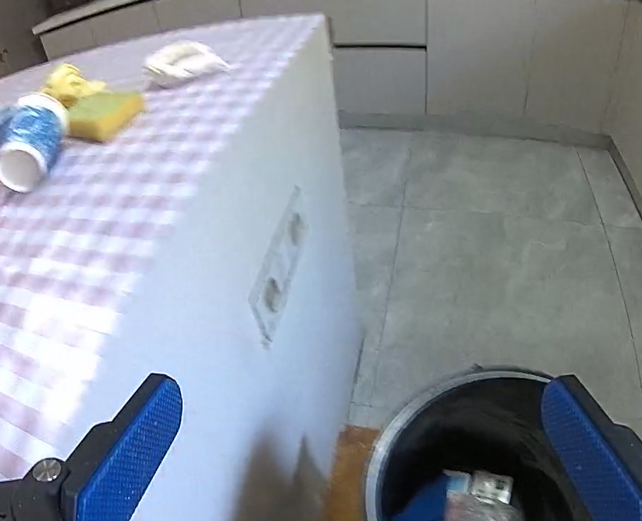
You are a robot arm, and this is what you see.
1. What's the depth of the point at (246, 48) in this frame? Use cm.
50.0cm, roughly.
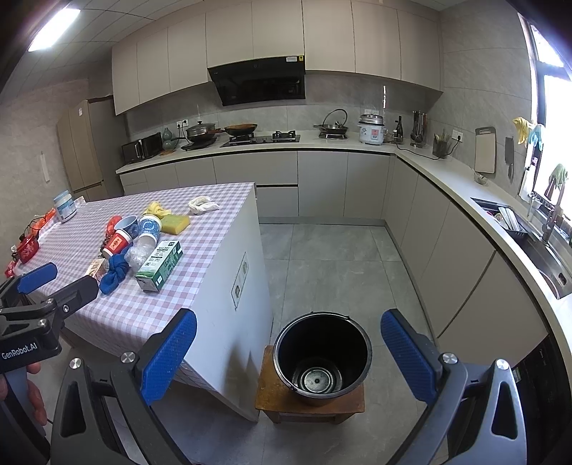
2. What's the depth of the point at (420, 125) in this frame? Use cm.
168.8cm, roughly.
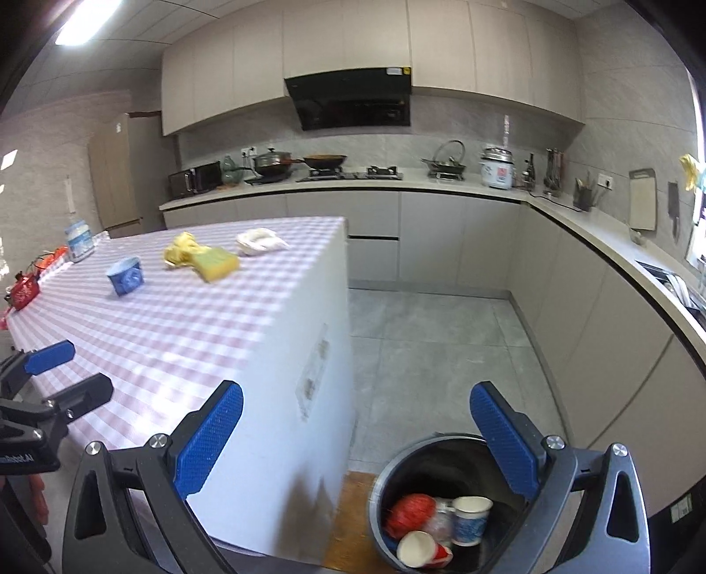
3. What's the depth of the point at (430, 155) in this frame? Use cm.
184.8cm, roughly.
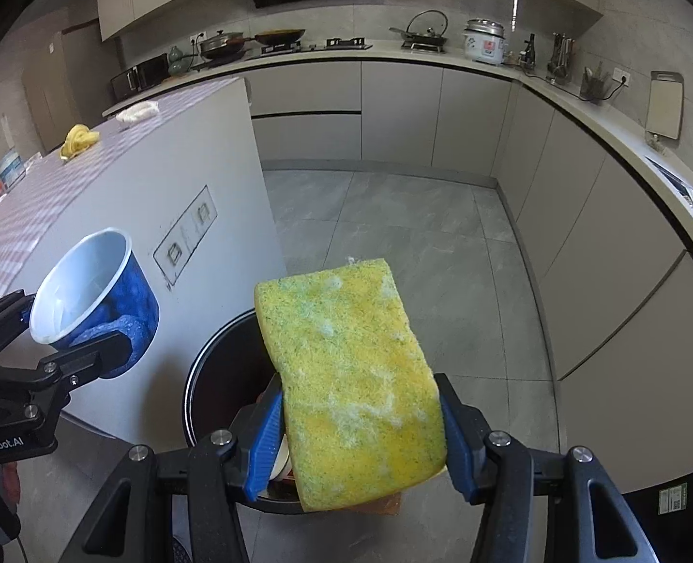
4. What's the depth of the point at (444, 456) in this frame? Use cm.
7.8cm, roughly.
